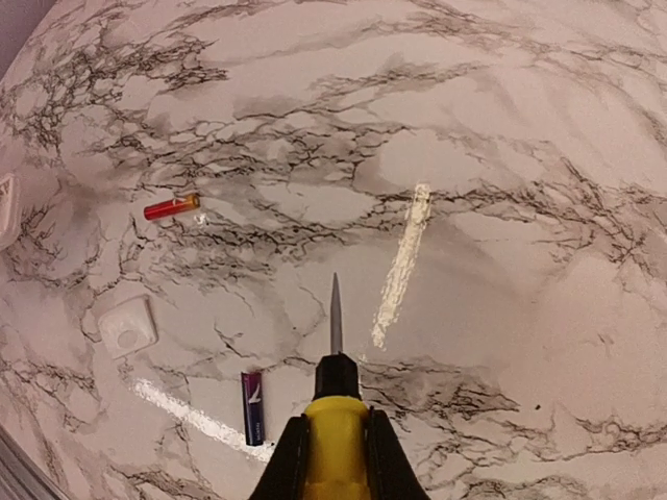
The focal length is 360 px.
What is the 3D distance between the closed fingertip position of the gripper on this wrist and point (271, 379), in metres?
0.111

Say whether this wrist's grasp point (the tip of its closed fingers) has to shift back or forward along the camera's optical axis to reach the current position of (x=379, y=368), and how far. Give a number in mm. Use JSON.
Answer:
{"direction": "forward", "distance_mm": 93}

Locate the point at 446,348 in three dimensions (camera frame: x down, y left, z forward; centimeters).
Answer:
(5.5, -6.6, 18.3)

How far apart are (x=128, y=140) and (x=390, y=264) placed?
0.789 feet

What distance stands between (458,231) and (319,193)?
0.086 meters

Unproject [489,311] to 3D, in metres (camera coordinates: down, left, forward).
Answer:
(0.035, -0.090, 0.183)

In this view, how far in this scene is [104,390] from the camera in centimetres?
21.7

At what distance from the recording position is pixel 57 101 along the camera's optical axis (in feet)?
1.057

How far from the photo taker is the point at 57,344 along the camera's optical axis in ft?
0.772

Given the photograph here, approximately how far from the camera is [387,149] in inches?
8.61

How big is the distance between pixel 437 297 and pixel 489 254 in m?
0.039

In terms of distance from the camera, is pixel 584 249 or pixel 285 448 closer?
pixel 285 448

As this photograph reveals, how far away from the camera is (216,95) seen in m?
0.260

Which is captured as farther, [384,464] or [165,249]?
[165,249]

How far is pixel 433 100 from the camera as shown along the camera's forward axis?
221 mm

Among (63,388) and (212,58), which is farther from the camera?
(212,58)

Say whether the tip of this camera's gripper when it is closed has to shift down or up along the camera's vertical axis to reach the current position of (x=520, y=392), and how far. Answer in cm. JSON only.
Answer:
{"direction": "down", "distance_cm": 2.8}

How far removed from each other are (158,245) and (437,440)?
0.217m

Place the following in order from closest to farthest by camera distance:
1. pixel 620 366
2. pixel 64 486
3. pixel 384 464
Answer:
pixel 384 464 < pixel 620 366 < pixel 64 486

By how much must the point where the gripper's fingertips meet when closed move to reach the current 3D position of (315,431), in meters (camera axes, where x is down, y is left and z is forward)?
(-0.005, 0.005, -0.012)

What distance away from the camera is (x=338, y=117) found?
0.760 feet

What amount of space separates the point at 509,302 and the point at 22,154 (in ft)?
1.659

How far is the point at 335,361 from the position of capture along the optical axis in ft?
0.339

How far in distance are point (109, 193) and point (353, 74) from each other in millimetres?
215

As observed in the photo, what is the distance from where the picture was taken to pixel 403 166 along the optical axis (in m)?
0.214

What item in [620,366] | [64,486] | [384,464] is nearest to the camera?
[384,464]

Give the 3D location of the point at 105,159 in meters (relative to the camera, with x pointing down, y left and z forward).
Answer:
(-0.077, 0.194, 0.271)
